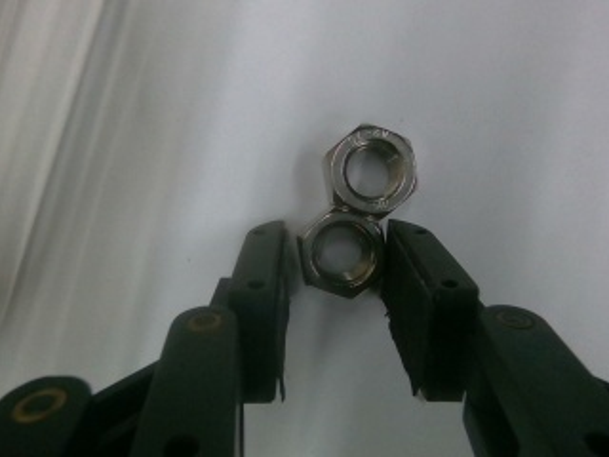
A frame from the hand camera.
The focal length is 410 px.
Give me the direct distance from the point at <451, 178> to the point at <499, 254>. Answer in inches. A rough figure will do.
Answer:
Looks like 1 in.
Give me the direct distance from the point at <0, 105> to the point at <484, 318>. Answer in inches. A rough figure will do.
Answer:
Looks like 5 in.
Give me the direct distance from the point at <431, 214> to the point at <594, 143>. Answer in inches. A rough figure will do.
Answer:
Looks like 2 in.
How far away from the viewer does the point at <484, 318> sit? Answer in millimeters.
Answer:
66 mm, roughly.
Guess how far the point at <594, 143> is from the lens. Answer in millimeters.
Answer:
That's 117 mm.
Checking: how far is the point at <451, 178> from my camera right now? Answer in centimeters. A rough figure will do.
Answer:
Approximately 11 cm.
